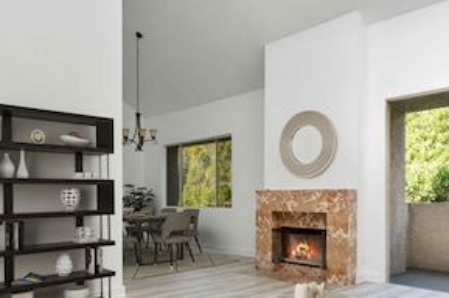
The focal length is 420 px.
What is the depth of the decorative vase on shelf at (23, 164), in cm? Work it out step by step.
Edges: (22, 149), (22, 179)
Real span ≈ 26.3 cm
Span in the image = 179 − 149 = 30 px
Distance = focal length × real span ÷ span in the image = 420 × 26.3 ÷ 30 = 368.2 cm
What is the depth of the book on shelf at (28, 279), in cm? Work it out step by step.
Edges: (14, 279), (45, 278)
Real span ≈ 27.4 cm
Span in the image = √((45 − 14)² + (279 − 278)²) = 31 px
Distance = focal length × real span ÷ span in the image = 420 × 27.4 ÷ 31 = 371.2 cm
